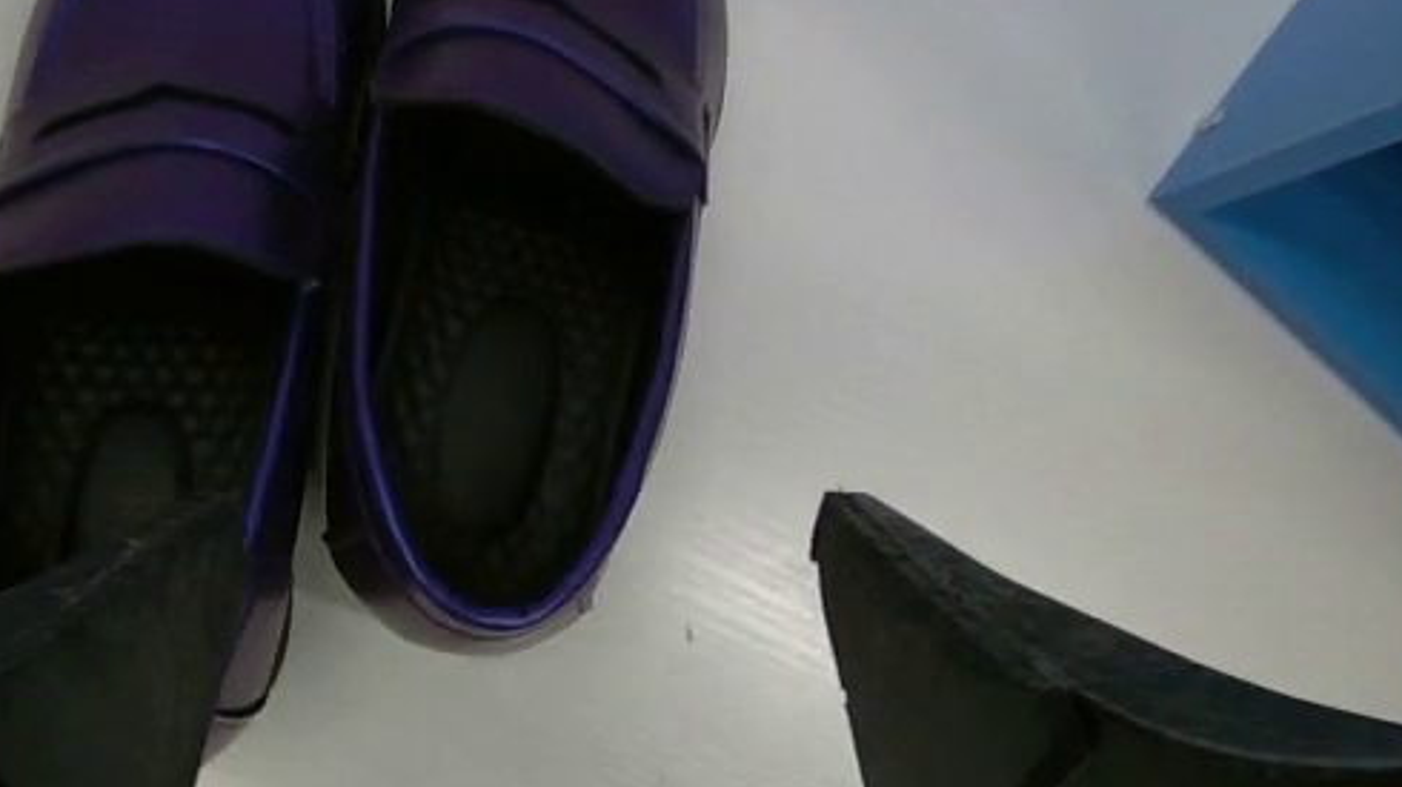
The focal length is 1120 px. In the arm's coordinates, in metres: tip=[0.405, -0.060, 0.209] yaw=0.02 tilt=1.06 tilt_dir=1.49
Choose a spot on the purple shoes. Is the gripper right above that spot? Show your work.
Purple shoes: pixel (236, 184)
Where the gripper would land: (450, 547)
Offset right in the picture ≈ -0.051 m
Offset up in the picture ≈ 0.079 m
Picture right, in the arm's axes = (cos(yaw), sin(yaw)) = (cos(0.02), sin(0.02)) = (1.000, 0.020)
Picture up, in the arm's axes = (-sin(yaw), cos(yaw)) = (-0.020, 1.000)
Move = offset right × picture right + offset up × picture up = -0.051 × (1.000, 0.020) + 0.079 × (-0.020, 1.000) = (-0.053, 0.078) m
Goal = tip + move = (0.405, -0.060) + (-0.053, 0.078) = (0.352, 0.018) m
Length of the move = √((-0.053)² + 0.078²) = 0.094 m
Lined up (within 0.02 m)? 0.094 ≥ 0.02, so no
